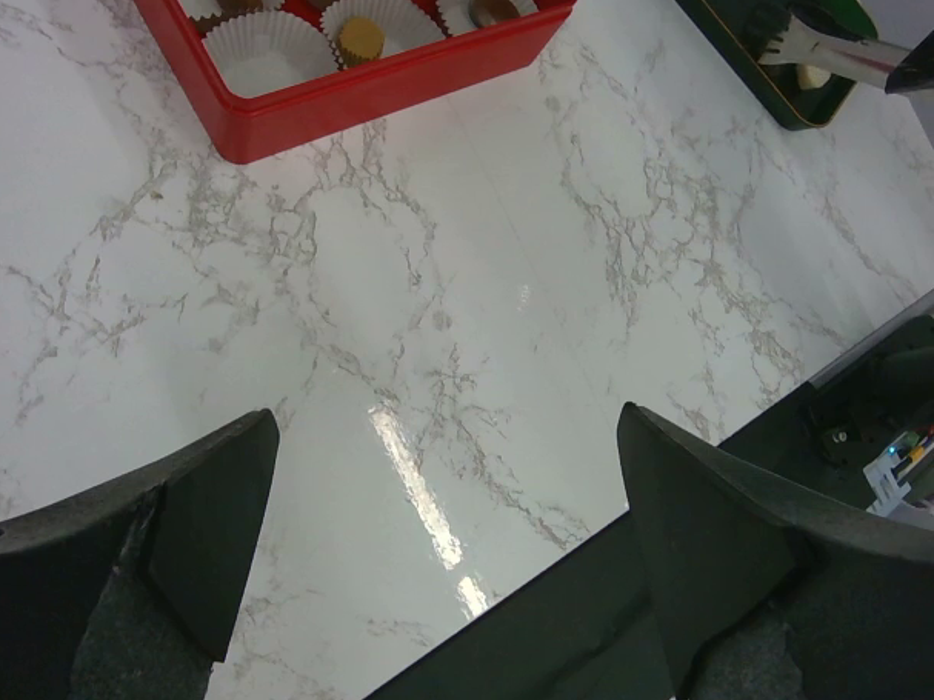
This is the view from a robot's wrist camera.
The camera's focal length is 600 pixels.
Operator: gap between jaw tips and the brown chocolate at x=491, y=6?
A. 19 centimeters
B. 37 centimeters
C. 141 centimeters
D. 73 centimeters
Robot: B
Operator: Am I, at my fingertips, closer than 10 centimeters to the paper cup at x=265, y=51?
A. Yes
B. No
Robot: B
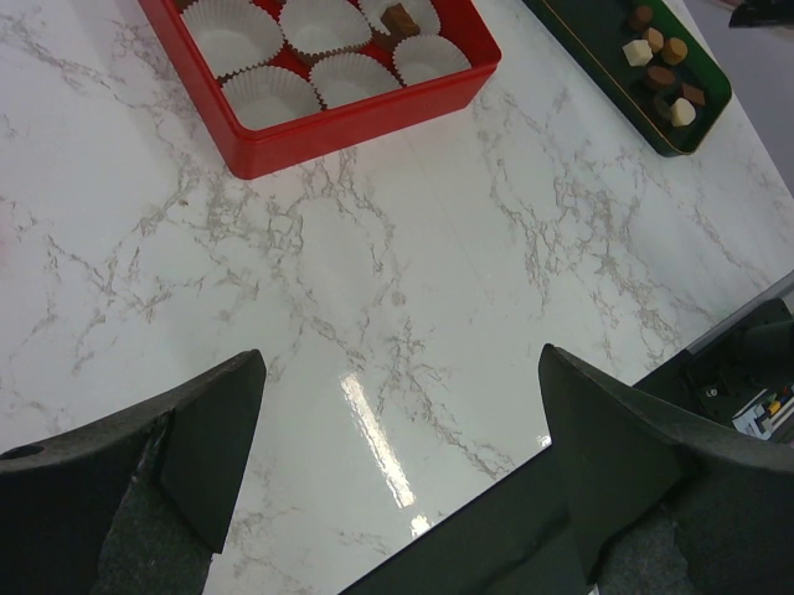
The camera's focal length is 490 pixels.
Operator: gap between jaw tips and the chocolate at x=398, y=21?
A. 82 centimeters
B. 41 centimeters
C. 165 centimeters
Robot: B
